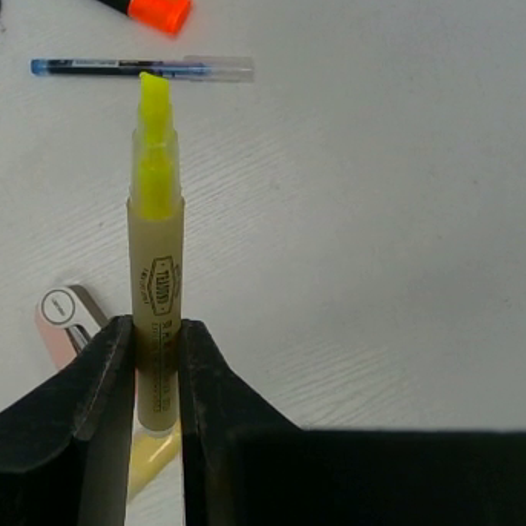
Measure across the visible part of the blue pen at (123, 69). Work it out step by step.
Physical size ≈ 14.2 cm
Endpoints: (31, 69), (253, 69)
Size in pixels = 253 − 31 = 222 px
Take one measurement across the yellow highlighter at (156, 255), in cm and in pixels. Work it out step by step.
Physical size ≈ 1.0 cm
Endpoints: (129, 255), (181, 255)
Size in pixels = 181 − 129 = 52 px
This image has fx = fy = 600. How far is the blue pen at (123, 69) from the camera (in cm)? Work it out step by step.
Depth = focal length × physical size / size in pixels = 600 × 14.2 / 222 = 38.4 cm
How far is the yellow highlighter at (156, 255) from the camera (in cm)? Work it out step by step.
Depth = focal length × physical size / size in pixels = 600 × 1.0 / 52 = 11.5 cm
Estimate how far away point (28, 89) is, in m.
0.389
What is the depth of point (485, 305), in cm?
35.8
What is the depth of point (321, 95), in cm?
37.0
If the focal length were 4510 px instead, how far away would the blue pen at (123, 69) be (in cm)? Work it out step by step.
Depth = focal length × physical size / size in pixels = 4510 × 14.2 / 222 = 288.5 cm
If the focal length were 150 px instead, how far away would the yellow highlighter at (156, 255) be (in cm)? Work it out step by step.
Depth = focal length × physical size / size in pixels = 150 × 1.0 / 52 = 2.9 cm
